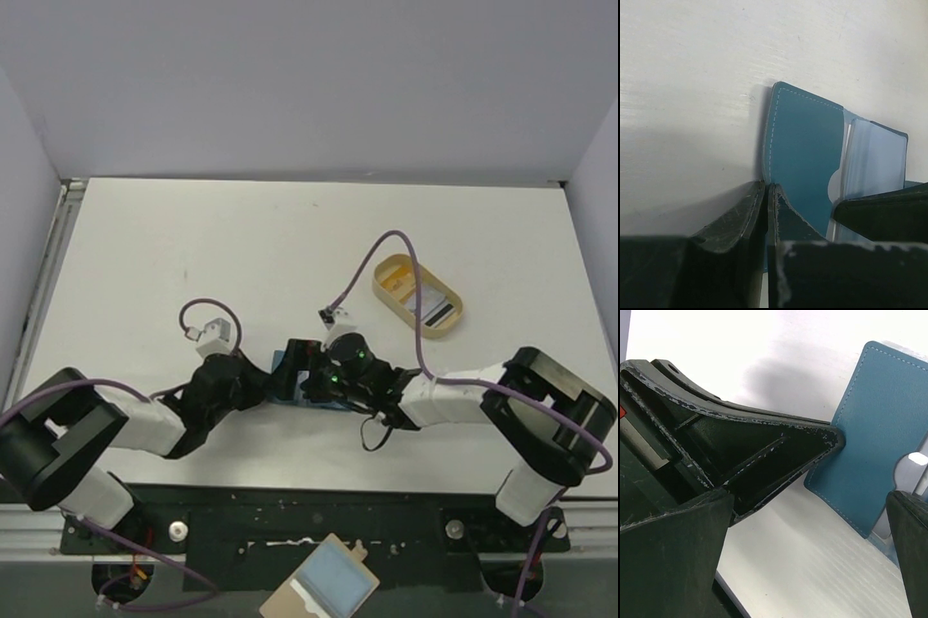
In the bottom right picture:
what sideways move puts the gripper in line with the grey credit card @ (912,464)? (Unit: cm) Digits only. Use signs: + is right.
5.9

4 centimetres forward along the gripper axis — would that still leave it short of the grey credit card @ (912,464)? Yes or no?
No.

